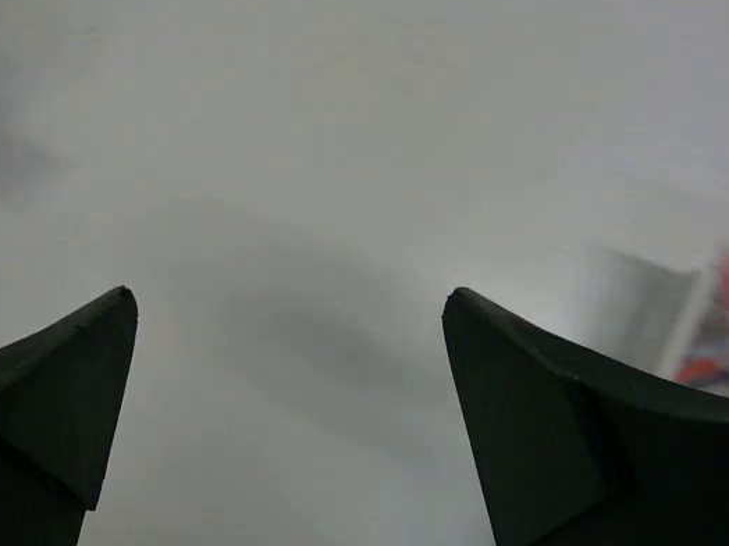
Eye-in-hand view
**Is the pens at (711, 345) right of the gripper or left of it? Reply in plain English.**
To reach the pens at (711, 345), the hand has to go right.

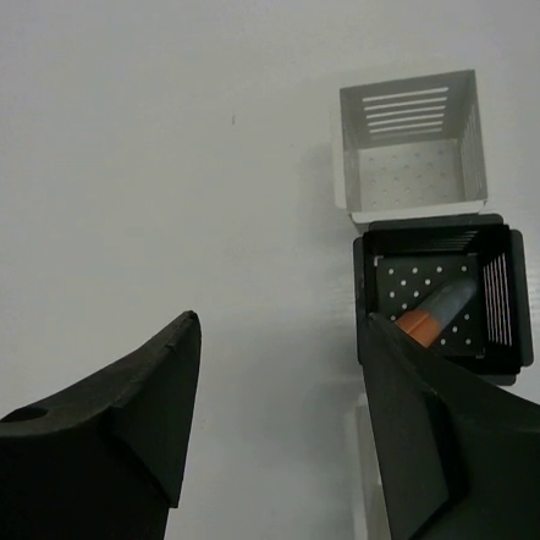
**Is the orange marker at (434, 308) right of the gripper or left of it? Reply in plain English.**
To reach the orange marker at (434, 308), the hand has to go right.

